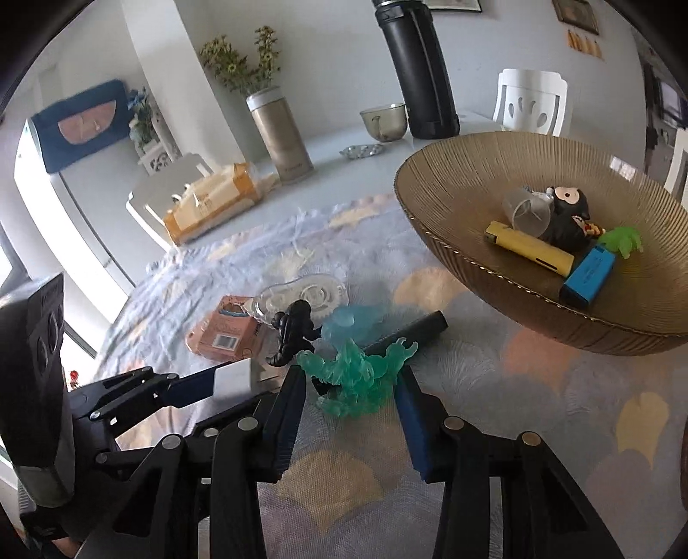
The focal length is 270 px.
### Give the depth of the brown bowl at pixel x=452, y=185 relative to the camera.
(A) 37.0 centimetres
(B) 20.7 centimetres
B

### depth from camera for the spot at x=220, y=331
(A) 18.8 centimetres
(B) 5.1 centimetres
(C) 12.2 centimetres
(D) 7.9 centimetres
A

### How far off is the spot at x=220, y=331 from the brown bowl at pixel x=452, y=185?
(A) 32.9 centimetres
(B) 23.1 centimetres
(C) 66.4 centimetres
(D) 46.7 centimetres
B

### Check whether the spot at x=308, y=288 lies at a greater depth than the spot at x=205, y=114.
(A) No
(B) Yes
A

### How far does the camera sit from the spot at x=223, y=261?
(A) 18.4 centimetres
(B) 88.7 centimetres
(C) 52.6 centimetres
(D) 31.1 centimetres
D

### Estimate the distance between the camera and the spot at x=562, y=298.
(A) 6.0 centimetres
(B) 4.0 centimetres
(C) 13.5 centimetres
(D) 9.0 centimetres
C

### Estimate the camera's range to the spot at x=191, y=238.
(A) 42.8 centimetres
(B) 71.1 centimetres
A

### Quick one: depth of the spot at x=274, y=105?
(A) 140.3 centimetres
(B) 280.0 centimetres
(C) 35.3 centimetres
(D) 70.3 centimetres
C

